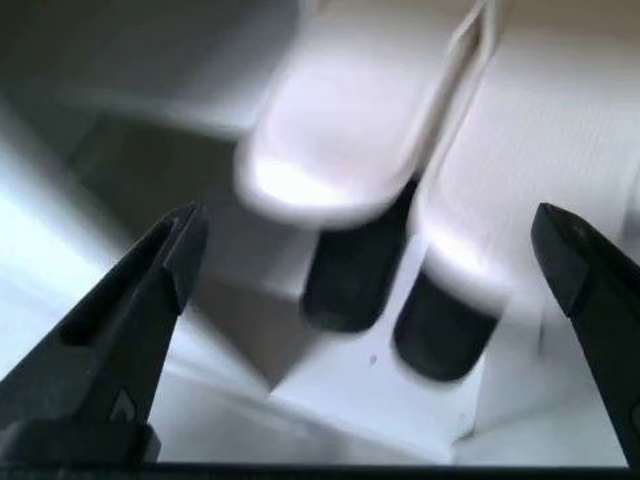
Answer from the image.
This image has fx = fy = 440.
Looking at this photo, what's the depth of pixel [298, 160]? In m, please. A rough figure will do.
Roughly 0.21 metres
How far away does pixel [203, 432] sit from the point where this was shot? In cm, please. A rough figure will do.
Roughly 66 centimetres
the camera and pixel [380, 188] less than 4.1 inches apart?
Nope
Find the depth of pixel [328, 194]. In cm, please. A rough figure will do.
Roughly 21 centimetres
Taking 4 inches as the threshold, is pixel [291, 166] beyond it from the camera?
Yep
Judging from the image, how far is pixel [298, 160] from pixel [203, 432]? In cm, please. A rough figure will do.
Roughly 57 centimetres
